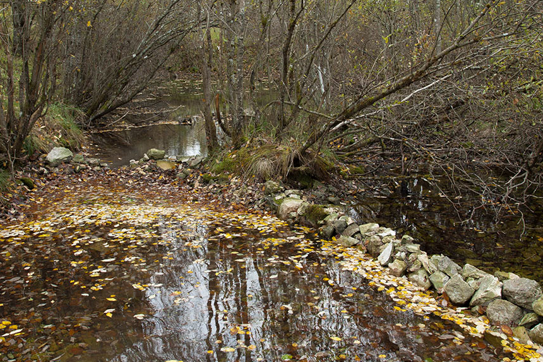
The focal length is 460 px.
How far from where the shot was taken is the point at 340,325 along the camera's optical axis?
421cm

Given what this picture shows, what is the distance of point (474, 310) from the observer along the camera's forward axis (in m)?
4.53

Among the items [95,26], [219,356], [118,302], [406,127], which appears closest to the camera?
[219,356]

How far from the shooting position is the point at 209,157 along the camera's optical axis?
9.98m

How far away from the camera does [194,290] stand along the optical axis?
15.8 feet

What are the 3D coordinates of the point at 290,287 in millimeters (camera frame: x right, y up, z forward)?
(189, -1124, 4941)

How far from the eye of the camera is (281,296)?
476 cm

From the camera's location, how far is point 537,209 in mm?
7799

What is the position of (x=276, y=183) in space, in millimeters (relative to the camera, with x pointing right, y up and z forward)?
(86, -32, 8184)

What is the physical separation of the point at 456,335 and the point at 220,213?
14.0ft

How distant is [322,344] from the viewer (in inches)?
154

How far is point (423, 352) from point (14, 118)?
25.9 ft

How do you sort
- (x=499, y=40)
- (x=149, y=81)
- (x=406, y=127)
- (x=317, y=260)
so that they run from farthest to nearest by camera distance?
(x=149, y=81)
(x=406, y=127)
(x=499, y=40)
(x=317, y=260)

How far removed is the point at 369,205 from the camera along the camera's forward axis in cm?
830

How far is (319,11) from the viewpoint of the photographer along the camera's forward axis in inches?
401

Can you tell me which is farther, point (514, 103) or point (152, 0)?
point (152, 0)

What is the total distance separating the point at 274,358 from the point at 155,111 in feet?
55.9

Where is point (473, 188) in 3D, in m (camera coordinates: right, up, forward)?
(3.64, -0.13, 8.64)

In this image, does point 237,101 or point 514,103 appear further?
point 237,101

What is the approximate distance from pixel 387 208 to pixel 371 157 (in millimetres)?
1930

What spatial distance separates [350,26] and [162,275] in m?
10.0

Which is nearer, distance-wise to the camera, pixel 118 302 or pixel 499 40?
pixel 118 302

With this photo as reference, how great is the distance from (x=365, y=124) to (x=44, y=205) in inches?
231
